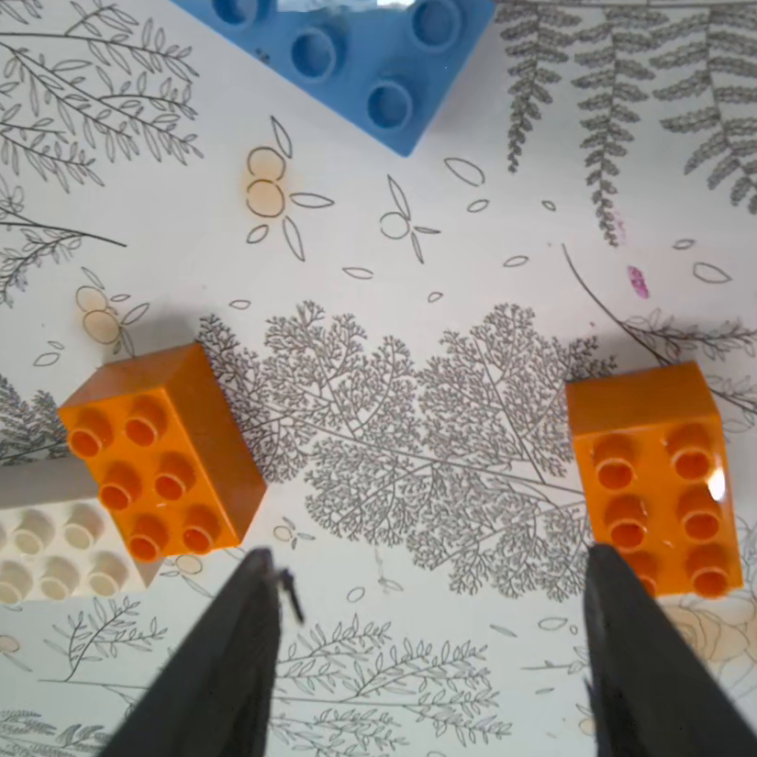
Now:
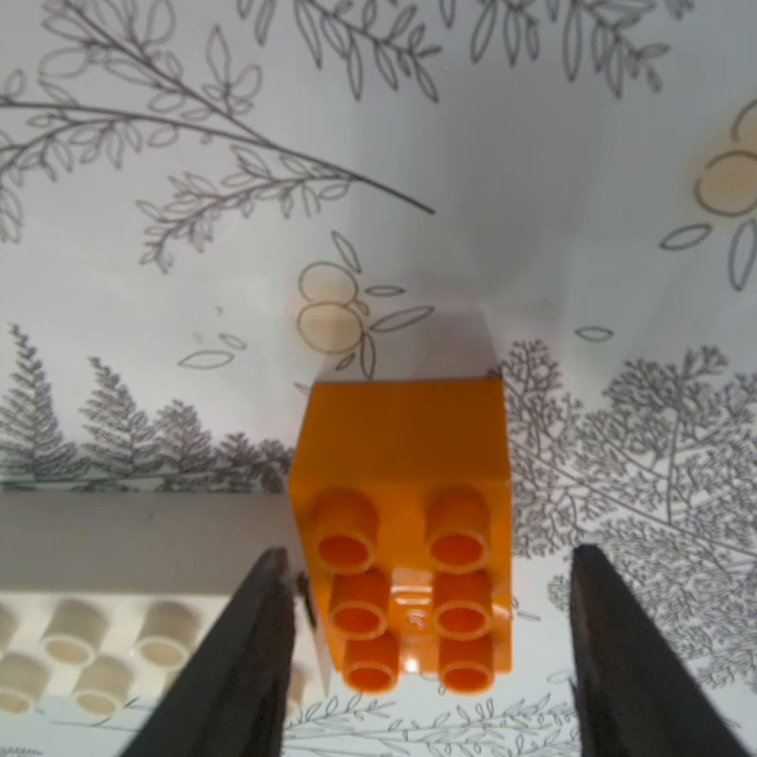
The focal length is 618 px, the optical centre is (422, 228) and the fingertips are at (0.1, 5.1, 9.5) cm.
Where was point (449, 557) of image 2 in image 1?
[139, 439]
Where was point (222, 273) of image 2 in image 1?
[38, 302]
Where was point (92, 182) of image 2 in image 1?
out of view
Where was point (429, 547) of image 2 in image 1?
[128, 435]
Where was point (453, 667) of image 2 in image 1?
[184, 531]
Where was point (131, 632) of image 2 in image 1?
[12, 531]
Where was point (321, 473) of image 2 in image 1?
[79, 401]
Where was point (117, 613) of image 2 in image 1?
[6, 521]
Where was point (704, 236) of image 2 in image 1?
[267, 231]
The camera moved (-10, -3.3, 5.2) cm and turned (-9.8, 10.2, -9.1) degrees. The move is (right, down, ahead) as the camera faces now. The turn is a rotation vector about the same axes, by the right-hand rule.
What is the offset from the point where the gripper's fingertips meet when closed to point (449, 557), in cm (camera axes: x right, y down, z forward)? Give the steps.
Same point in image 1: (139, 439)
Lens distortion: small
Corrected for the turn = (139, 439) rotated by (9.8, -10.2, 9.1) degrees = (-17, 284)
Shift in x = -17 - 449 = -466 px
Pixels from centre = -17 - 422 = -439 px
Depth = (focal length · move right - pixels from centre · move ahead) / shift = (618 · (-10) - (-439) · 5.2) / (-466) = (-6180 - (-2282.8)) / (-466) = -3897.2 / (-466) = 8.4 cm
Right of the camera ≈ 0.4 cm
Down from the camera ≈ 4.2 cm
From the fingertips = (right, down, depth) - fingertips = (0.4, 4.2, 8.4) - (0.1, 5.1, 9.5) = (0.3, -0.9, -1.1) cm
Is that point where the fingertips would close? maybe
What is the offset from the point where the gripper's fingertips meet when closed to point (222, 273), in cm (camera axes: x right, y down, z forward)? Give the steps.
Same point in image 1: (38, 302)
Lens distortion: small
Corrected for the turn = (38, 302) rotated by (9.8, -10.2, 9.1) degrees = (-136, 119)
Shift in x = -136 - 222 = -358 px
Pixels from centre = -136 - 422 = -558 px
Depth = (focal length · move right - pixels from centre · move ahead) / shift = (618 · (-10) - (-558) · 5.2) / (-358) = (-6180 - (-2901.6)) / (-358) = -3278.4 / (-358) = 9.2 cm
Right of the camera = (x - centre x) · depth / focal length = (222 - 422) · 9.2 / 618 = -3.0 cm
Down from the camera = (y - centre y) · depth / focal length = (273 - 228) · 9.2 / 618 = 0.7 cm
From the fingertips = (right, down, depth) - fingertips = (-3.0, 0.7, 9.2) - (0.1, 5.1, 9.5) = (-3.1, -4.4, -0.3) cm
Is that point where the fingertips would close? no
